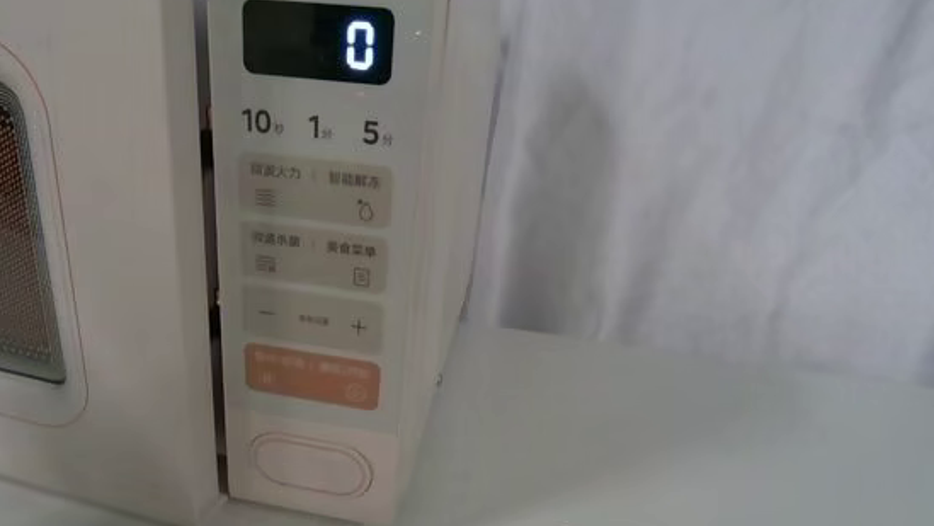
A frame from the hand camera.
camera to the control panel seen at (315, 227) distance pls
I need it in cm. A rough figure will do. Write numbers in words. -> Twenty-five centimetres
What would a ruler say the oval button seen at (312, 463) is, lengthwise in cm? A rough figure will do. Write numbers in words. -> Six centimetres
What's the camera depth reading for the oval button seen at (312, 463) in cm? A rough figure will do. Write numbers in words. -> Thirty centimetres
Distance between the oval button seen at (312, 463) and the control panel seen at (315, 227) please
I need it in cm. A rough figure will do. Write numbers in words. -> Eleven centimetres
